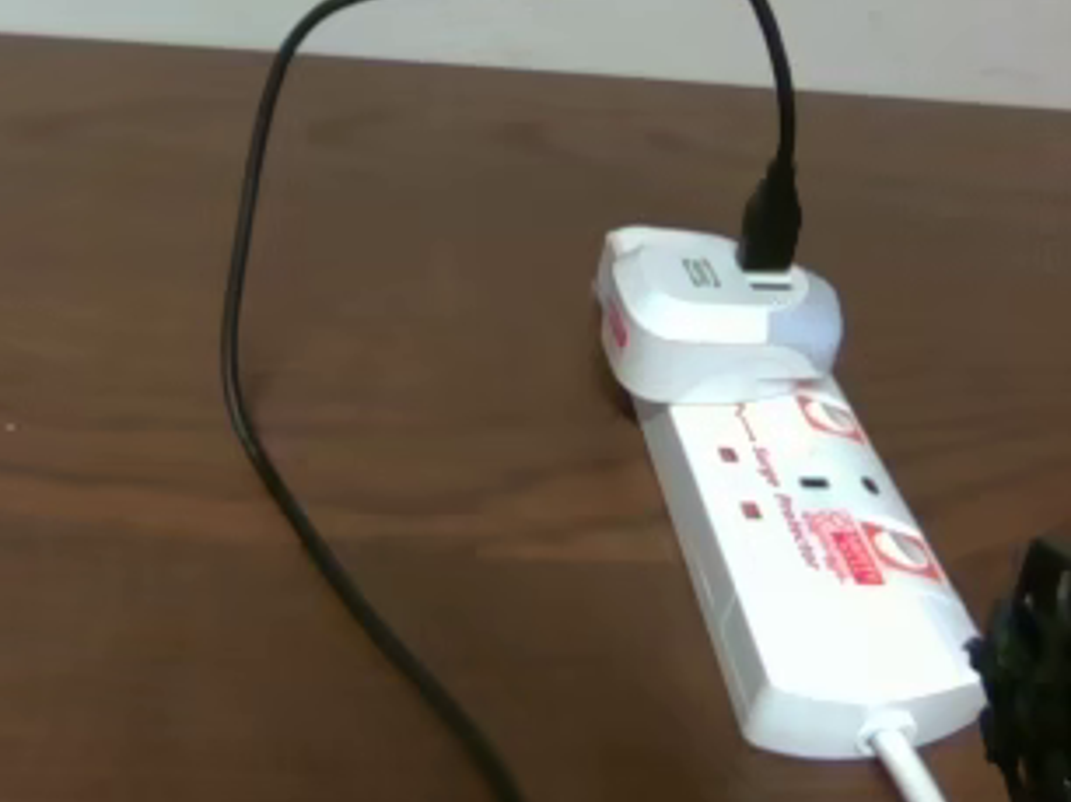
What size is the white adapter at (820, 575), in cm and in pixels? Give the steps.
Physical size ~ 16.6 cm
Edge pixels: (698, 236), (896, 782)
Size in pixels = sqrt((896 - 698)**2 + (782 - 236)**2) = 581 px
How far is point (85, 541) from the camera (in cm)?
31.5
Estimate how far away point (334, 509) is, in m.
0.332
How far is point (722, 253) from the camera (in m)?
0.363
